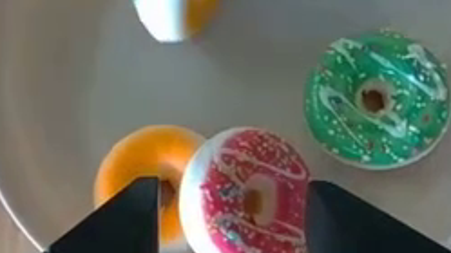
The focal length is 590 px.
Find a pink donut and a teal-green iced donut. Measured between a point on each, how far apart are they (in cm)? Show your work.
Pink donut: at (245, 176), depth ≈ 18.2 cm
Teal-green iced donut: at (377, 96), depth ≈ 20.2 cm
Offset in the image plane ≈ 5.4 cm
Depth offset = 20.2 - 18.2 = 2.0 cm
Total distance = √(offset in the image plane² + depth offset²) = √(5.4² + 2.0²) = 5.8 cm
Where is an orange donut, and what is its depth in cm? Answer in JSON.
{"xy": [153, 154], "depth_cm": 20.3}
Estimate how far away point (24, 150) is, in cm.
21.5
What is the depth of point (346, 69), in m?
0.198
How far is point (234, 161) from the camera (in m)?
0.182
